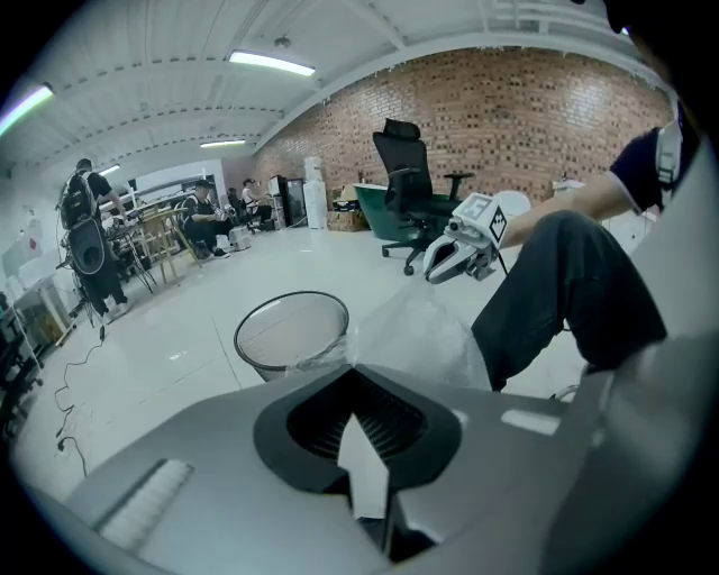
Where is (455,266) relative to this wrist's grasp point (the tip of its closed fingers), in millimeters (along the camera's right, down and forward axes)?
(171, -88, 164)

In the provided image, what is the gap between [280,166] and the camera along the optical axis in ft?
11.999

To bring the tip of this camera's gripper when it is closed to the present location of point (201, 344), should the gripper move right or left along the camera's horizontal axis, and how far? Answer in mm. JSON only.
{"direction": "left", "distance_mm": 706}

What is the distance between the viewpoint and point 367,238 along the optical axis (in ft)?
6.829

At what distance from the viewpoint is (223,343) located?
61.1cm

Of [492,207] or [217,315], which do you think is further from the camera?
[217,315]

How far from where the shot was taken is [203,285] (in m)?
1.179

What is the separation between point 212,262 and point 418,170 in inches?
95.07

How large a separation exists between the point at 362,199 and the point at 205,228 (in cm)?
207.3

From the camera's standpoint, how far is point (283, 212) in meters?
3.656

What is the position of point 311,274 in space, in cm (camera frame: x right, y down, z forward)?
(-30.8, -8.2, 119.4)

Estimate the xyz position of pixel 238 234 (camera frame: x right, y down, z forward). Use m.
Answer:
(-1.637, -0.735, 2.076)

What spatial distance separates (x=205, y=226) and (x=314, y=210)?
1.759 m

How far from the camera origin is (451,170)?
163.7cm

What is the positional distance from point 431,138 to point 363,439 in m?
2.683

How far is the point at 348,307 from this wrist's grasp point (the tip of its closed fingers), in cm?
70.7

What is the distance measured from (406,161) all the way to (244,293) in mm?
1542

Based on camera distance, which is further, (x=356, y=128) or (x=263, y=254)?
(x=356, y=128)

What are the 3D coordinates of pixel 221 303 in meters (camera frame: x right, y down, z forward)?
(-0.829, 0.112, 0.901)

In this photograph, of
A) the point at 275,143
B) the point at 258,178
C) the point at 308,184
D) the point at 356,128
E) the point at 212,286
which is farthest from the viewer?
the point at 258,178

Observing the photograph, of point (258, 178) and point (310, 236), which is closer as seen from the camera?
point (310, 236)

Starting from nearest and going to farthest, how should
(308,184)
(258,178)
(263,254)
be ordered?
(263,254) → (308,184) → (258,178)

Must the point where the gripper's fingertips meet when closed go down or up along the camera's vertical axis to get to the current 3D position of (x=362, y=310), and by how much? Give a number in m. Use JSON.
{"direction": "down", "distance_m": 0.061}

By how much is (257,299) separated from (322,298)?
28.54 inches

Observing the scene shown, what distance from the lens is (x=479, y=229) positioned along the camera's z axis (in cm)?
25.6

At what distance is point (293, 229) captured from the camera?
3.268m

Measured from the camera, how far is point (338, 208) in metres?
2.485
